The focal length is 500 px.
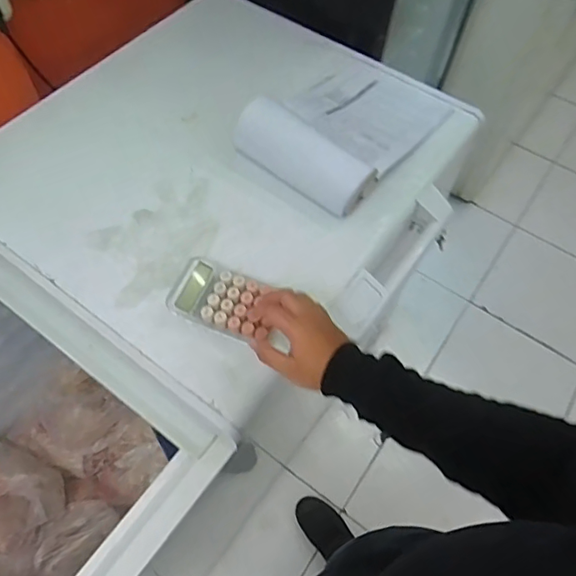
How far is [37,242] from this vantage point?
2.391 ft

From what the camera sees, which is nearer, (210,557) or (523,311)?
(210,557)

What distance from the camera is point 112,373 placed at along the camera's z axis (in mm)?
683

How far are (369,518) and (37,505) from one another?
2.655 ft

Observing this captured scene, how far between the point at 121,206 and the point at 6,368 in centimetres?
54.5

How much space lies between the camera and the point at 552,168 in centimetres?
205.1

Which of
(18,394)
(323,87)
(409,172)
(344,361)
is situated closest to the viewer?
(344,361)

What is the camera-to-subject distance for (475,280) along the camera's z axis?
5.697 feet

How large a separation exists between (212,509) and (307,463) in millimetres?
283

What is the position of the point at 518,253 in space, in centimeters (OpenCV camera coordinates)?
(83.1, -12.3, 181.1)

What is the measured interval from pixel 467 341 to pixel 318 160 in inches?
45.57

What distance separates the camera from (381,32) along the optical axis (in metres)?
0.987

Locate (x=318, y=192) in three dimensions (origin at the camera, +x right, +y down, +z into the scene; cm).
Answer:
(4.7, -14.7, 76.2)

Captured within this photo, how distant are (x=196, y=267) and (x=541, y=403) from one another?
138.9 centimetres

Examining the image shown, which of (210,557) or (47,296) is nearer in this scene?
(47,296)

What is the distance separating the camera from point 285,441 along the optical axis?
139.2 cm

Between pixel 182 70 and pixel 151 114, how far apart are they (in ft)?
0.376

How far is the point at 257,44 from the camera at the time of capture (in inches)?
38.12

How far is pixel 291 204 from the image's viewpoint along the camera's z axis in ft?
2.539

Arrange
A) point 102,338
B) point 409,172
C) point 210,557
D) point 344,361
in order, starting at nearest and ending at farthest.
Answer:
point 344,361, point 102,338, point 409,172, point 210,557

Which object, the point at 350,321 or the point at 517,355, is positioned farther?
the point at 517,355

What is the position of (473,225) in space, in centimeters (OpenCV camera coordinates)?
(67.7, -22.8, 182.7)

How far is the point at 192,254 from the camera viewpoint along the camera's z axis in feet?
2.469
